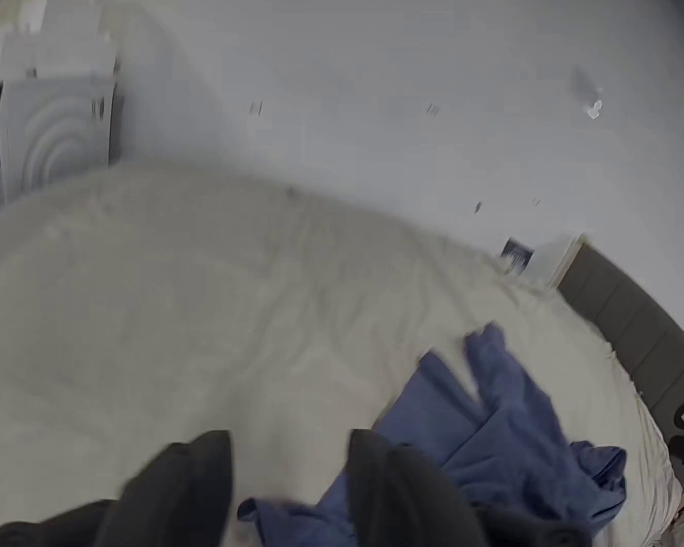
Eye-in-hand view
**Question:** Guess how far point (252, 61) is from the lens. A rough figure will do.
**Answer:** 91 cm

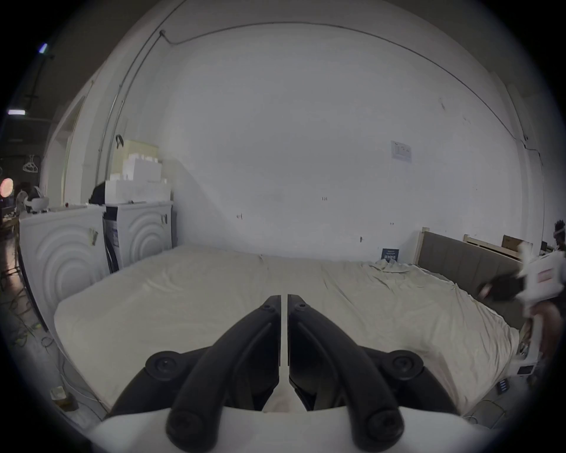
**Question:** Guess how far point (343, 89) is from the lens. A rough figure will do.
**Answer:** 108 cm

